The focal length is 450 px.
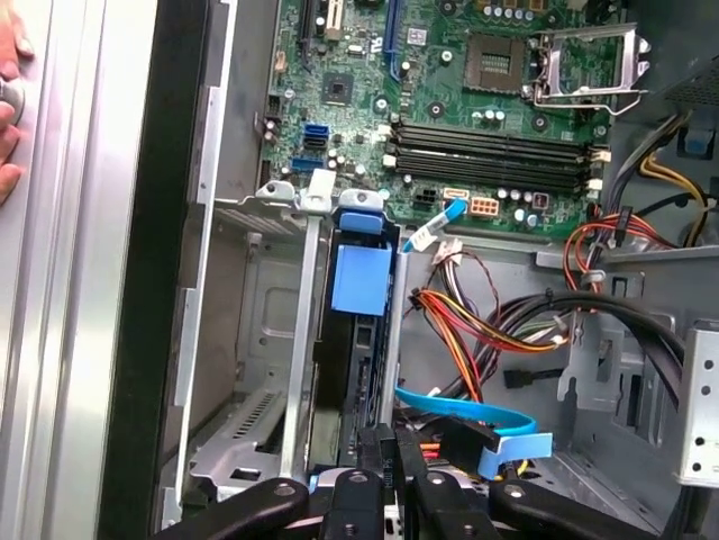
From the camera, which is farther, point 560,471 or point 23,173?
point 23,173

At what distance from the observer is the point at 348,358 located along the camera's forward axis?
0.182 meters

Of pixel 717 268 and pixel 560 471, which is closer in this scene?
pixel 717 268

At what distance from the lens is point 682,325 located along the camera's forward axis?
0.741ft

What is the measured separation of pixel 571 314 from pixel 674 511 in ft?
0.441

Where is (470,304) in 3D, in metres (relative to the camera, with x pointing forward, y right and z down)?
(0.297, 0.074, 0.019)

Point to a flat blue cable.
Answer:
(472,411)

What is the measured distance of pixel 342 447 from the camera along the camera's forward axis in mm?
181

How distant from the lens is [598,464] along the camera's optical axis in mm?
289

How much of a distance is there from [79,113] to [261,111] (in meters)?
0.146

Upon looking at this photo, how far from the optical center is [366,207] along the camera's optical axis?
175 millimetres

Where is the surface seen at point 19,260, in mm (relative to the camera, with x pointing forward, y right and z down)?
(334, -259, -12)

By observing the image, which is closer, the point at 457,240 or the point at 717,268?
the point at 717,268

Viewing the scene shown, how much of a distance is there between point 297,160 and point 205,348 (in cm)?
14.6

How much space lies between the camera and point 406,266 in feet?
0.617

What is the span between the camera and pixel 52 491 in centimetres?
33.7

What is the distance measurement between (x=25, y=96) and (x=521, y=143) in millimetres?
371

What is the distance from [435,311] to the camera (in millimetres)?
278

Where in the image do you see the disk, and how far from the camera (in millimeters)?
(358, 371), 182 millimeters
